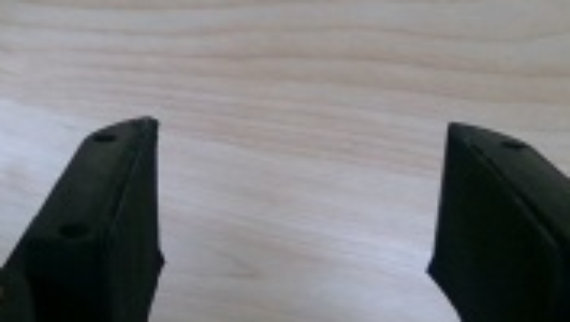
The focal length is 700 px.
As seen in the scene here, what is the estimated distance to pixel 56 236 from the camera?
0.07m

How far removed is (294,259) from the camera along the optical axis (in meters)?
0.28

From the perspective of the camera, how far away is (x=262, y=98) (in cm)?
26.4

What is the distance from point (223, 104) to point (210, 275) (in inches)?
2.71

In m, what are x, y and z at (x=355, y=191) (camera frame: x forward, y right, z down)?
(0.274, 0.027, 0.011)

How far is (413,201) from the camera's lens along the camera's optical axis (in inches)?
10.84

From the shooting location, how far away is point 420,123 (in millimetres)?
268

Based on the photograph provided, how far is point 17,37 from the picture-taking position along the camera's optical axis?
0.835 feet

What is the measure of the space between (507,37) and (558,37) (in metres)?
0.02

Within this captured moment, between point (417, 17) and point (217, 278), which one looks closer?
point (417, 17)

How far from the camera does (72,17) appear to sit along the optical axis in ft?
0.83

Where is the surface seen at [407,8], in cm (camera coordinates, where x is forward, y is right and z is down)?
(25.8, 4.5, -5.6)

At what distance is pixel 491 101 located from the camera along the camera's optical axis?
267 millimetres

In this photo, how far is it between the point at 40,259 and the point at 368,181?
0.690 feet

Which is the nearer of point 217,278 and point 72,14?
point 72,14

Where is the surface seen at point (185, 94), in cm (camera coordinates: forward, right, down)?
(26.2, -3.8, -2.5)

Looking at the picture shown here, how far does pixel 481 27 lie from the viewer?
0.26m

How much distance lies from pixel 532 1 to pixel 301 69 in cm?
8.8

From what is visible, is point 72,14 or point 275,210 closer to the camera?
point 72,14

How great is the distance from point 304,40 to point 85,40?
82 millimetres
